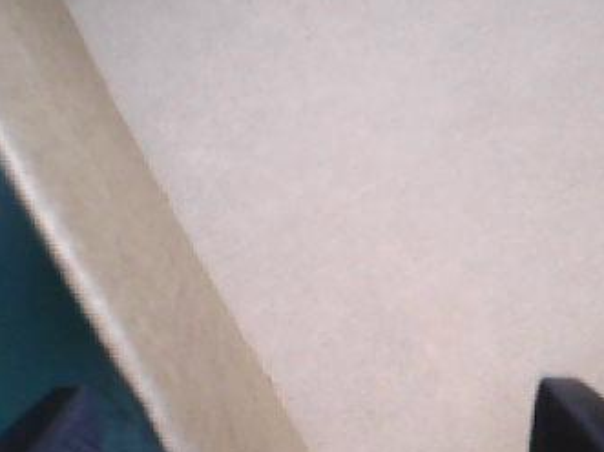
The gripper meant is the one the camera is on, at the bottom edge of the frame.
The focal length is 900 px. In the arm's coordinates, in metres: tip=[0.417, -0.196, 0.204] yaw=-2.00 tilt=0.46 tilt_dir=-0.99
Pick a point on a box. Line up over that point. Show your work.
Box: at (384, 121)
Where the gripper would land: (203, 346)
Offset right in the image ≈ 0.049 m
Offset up in the image ≈ 0.058 m
Image right, in the arm's axes = (cos(yaw), sin(yaw)) = (cos(-2.00), sin(-2.00)) = (-0.416, -0.909)
Image up, in the arm's axes = (-sin(yaw), cos(yaw)) = (0.909, -0.416)
Move = offset right × image right + offset up × image up = 0.049 × (-0.416, -0.909) + 0.058 × (0.909, -0.416) = (0.032, -0.069) m
Goal = tip + move = (0.417, -0.196) + (0.032, -0.069) = (0.449, -0.265) m
Length of the move = √(0.032² + (-0.069)²) = 0.076 m
Lined up before moving (within 0.02 m)? 0.076 ≥ 0.02, so no
